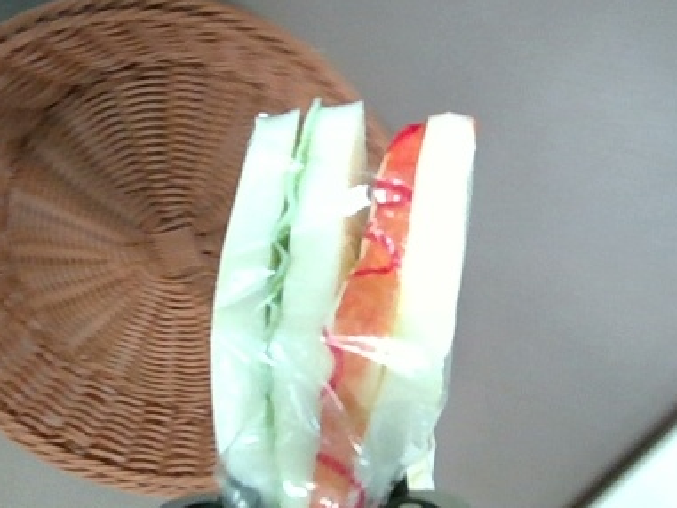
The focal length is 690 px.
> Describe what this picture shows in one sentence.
A sandwich in clear plastic wrap is held in front of the camera, above a brown wicker basket on a plain grey surface.
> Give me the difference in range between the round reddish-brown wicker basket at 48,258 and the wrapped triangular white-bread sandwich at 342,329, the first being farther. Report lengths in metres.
0.312 m
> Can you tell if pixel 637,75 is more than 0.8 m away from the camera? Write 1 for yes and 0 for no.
0
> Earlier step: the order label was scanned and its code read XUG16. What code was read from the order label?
The code was XUG16.
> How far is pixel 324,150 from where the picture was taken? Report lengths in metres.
0.159 m
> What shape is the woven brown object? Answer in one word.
Round
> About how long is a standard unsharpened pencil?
A standard unsharpened pencil is about 19 centimetres long.
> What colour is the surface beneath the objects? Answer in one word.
Grey
